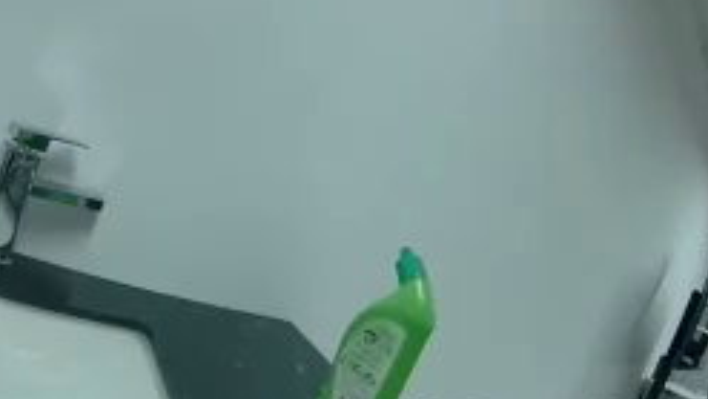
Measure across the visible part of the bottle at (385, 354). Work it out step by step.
Real size ≈ 8.3 cm
Edge pixels: (345, 336), (413, 368)
Size in pixels = √((413 − 345)² + (368 − 336)²) = 75 px
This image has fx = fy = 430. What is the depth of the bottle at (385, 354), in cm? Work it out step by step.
Distance = focal length × real size ÷ size in pixels = 430 × 8.3 ÷ 75 = 47.6 cm
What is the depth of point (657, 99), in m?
1.872
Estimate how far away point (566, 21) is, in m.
1.201
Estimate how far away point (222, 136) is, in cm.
65.5
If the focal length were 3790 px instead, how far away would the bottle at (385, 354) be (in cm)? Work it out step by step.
Distance = focal length × real size ÷ size in pixels = 3790 × 8.3 ÷ 75 = 419.4 cm
